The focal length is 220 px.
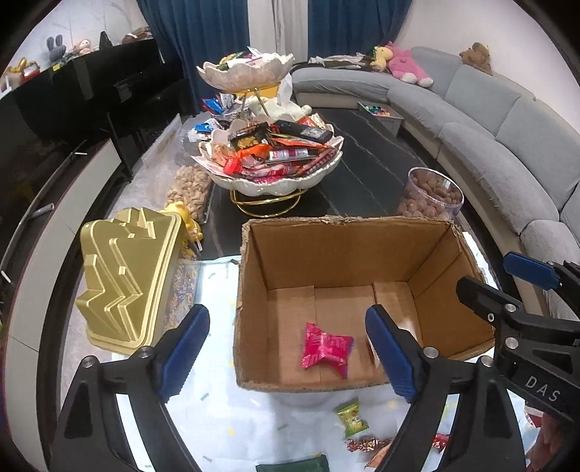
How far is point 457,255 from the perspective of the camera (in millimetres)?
196

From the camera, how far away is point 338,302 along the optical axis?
30.5cm

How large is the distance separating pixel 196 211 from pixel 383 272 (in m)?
0.35

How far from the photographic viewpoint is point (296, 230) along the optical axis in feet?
0.71

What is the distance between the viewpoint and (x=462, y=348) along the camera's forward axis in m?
0.17

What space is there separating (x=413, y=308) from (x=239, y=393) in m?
0.27

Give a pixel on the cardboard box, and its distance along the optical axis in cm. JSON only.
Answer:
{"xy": [340, 254], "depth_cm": 25.0}

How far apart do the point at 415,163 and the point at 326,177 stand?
29.8cm

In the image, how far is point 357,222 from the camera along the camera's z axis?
209 millimetres

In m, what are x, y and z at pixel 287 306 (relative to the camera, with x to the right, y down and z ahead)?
(0.000, 0.083, 0.301)

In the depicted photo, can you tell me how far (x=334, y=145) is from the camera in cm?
37.4

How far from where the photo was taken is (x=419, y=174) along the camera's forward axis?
0.29 meters

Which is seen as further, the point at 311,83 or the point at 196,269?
the point at 311,83

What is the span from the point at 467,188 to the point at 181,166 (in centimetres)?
119.2

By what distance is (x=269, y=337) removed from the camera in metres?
0.28

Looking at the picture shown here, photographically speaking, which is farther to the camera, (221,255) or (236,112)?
(236,112)

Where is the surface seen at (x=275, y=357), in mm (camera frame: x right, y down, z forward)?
(-15, 141, 262)

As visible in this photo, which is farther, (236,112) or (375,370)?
(236,112)
